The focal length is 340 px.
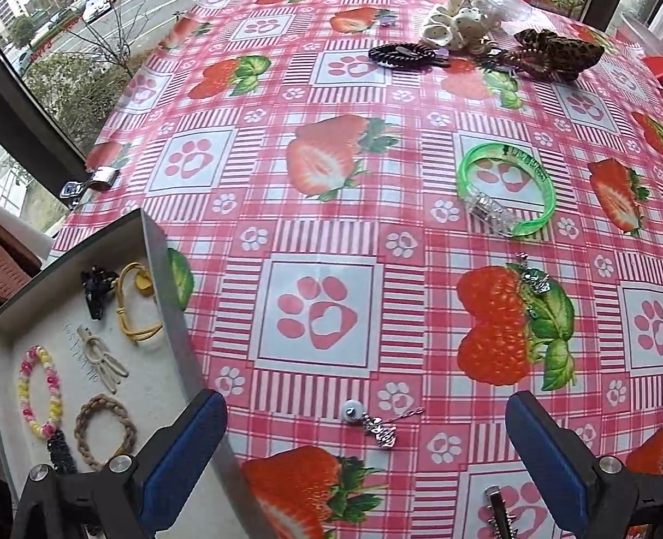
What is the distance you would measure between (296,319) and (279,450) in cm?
7.9

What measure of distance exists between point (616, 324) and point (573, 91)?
277 millimetres

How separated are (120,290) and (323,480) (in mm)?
180

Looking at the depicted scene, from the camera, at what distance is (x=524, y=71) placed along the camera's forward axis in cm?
28.8

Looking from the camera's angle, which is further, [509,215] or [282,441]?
[509,215]

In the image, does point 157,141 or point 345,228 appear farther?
point 157,141

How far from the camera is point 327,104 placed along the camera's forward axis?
275 millimetres

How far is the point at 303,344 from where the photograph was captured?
0.641 ft

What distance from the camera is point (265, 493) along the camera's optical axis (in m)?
0.16

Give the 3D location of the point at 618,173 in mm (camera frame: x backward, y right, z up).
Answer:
(-224, 267, 99)

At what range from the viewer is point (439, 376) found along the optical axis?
18.0 centimetres

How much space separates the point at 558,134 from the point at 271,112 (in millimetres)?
267

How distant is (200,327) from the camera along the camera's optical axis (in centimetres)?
20.6

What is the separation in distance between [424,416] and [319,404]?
60mm

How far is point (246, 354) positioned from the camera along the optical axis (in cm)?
19.7

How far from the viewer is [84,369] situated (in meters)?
0.19

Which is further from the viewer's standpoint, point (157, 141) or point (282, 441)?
point (157, 141)

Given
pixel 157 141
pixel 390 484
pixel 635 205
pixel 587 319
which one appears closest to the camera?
pixel 390 484

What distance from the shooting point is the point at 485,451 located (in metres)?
0.16

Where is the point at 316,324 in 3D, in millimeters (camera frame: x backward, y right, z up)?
(-199, -9, -33)

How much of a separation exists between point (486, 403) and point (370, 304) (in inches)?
3.64

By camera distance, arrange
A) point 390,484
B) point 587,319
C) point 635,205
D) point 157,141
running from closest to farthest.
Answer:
1. point 390,484
2. point 587,319
3. point 635,205
4. point 157,141

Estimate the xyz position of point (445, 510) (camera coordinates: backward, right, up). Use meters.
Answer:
(-0.149, 0.063, -0.138)
